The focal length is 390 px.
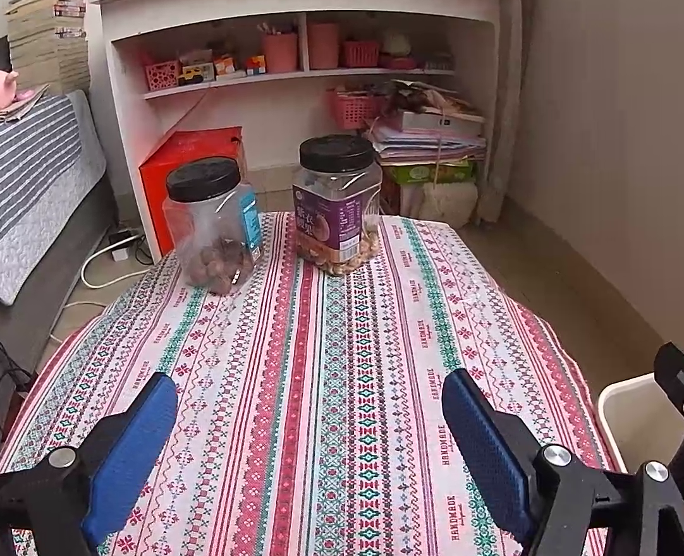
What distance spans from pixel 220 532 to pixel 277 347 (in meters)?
0.216

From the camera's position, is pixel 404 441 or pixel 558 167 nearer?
pixel 404 441

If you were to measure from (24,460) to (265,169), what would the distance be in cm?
122.2

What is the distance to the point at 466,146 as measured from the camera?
1.012 m

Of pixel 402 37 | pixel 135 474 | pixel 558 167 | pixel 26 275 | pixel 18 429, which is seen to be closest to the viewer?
pixel 135 474

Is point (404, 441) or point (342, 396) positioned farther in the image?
point (342, 396)

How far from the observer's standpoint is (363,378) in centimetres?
38.8

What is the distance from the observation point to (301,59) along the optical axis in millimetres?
1026

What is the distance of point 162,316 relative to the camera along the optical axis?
47.0 centimetres

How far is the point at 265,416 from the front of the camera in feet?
1.144

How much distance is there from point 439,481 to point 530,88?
3.522 feet

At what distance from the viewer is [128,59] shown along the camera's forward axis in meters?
0.782

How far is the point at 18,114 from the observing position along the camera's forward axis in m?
0.579

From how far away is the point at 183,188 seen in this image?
1.360 ft

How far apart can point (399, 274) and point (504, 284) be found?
0.537m

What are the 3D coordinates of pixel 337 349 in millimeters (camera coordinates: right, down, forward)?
(-4, 78, 423)

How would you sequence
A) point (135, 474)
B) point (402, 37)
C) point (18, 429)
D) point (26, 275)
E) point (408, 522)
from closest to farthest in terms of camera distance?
point (135, 474), point (408, 522), point (18, 429), point (26, 275), point (402, 37)

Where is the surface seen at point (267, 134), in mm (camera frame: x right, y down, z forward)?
(-254, -500, 1271)

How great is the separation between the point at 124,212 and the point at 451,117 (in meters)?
1.125

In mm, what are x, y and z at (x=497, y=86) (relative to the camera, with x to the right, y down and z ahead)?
(439, -523, 921)

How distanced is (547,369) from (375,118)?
3.167 feet

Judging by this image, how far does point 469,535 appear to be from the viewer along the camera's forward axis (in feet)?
0.816

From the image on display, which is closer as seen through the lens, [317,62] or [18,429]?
[18,429]
